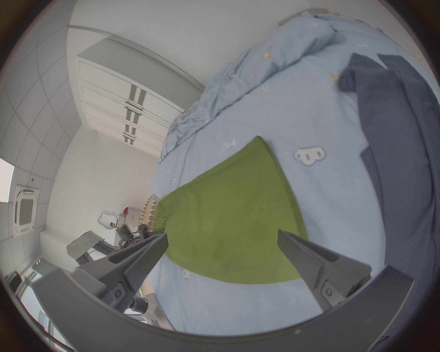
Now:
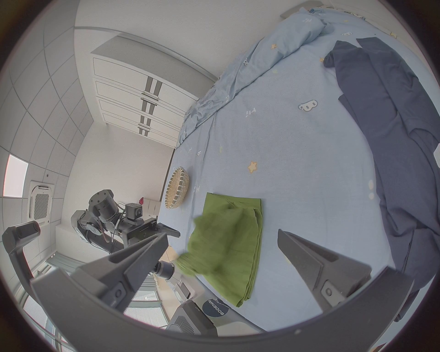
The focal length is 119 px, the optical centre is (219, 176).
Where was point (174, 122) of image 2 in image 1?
[159, 133]
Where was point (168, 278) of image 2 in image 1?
[143, 313]
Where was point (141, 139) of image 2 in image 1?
[126, 147]
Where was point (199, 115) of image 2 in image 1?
[179, 133]
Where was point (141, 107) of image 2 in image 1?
[125, 116]
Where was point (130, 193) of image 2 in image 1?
[114, 202]
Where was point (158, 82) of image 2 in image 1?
[142, 91]
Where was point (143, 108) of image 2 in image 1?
[128, 116]
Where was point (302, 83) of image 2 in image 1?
[303, 113]
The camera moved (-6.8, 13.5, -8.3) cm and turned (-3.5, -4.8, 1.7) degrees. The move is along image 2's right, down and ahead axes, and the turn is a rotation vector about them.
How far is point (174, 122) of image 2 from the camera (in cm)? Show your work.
In image 1: (159, 133)
Lens distortion: too large to triangulate
Depth by eye ≈ 172.3 cm
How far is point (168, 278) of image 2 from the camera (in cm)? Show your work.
In image 1: (143, 313)
Lens distortion: too large to triangulate
Depth by eye ≈ 42.4 cm
